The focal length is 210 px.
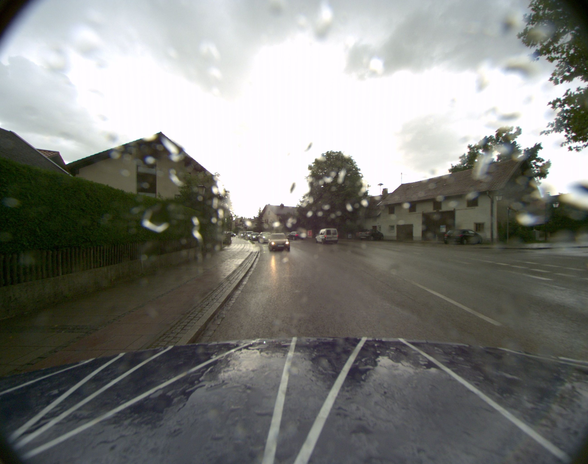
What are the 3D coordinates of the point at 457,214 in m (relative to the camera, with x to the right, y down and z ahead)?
(18.17, -2.16, 23.06)

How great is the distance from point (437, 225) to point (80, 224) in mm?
29882

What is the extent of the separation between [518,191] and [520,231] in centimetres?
632

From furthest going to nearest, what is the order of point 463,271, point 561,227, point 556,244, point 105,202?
point 561,227 → point 556,244 → point 463,271 → point 105,202

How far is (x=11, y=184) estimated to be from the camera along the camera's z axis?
3.49m

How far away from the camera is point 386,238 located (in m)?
31.1

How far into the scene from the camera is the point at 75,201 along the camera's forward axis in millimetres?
4513

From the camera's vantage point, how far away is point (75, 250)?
180 inches

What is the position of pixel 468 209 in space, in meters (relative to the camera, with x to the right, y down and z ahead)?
(18.63, -2.68, 22.22)

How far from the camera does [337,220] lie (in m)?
31.2

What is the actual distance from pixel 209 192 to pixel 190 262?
16.0 ft

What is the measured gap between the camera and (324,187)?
32.7 meters

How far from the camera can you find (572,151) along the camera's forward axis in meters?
8.60

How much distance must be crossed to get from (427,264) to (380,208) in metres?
25.6

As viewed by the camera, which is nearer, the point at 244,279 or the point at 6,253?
the point at 6,253

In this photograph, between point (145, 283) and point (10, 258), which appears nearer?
point (10, 258)

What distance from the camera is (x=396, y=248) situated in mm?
16795

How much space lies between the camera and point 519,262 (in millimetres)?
9328

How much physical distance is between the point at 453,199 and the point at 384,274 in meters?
22.3

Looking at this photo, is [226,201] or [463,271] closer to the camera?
[463,271]

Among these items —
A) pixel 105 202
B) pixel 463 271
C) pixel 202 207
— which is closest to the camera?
pixel 105 202

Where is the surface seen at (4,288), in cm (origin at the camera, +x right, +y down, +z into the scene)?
(-481, 90, 342)

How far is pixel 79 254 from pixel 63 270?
450 millimetres
